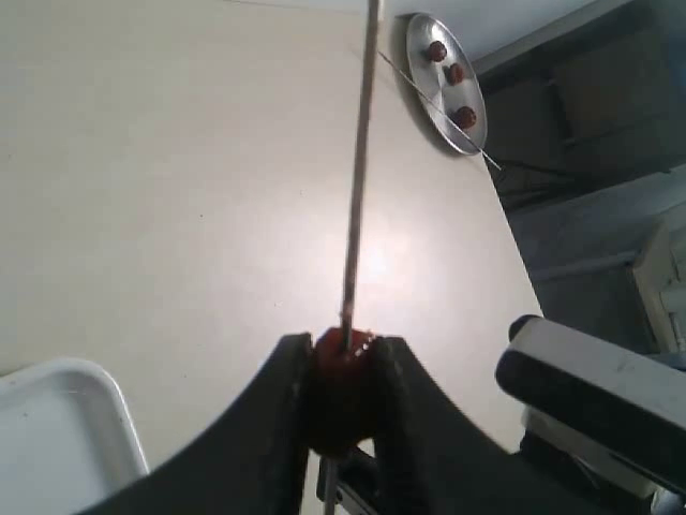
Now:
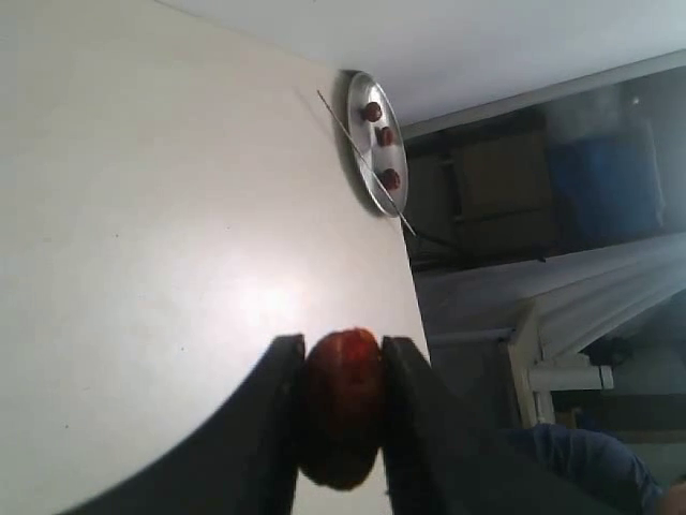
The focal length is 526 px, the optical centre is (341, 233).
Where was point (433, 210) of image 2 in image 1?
[538, 138]
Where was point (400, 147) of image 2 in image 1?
[473, 81]
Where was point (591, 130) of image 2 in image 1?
out of view
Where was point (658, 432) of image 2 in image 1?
out of view
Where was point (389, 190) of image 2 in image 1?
[465, 128]
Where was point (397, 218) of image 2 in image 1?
[478, 155]
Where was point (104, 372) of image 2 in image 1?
[212, 331]
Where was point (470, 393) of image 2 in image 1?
[599, 322]
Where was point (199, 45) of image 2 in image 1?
[249, 29]
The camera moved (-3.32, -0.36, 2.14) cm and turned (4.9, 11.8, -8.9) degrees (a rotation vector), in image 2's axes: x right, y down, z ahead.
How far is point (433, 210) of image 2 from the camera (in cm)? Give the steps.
In image 1: (538, 138)
Lens distortion: small
Without the rotation = (538, 138) rotated by (-4.9, -11.8, 8.9) degrees = (429, 209)
Shift in x = 429 - 433 = -4 px, too small to triangulate
Depth: about 335.2 cm
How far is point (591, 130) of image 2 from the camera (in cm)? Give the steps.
In image 1: out of view, so can't triangulate
Depth: about 307.0 cm
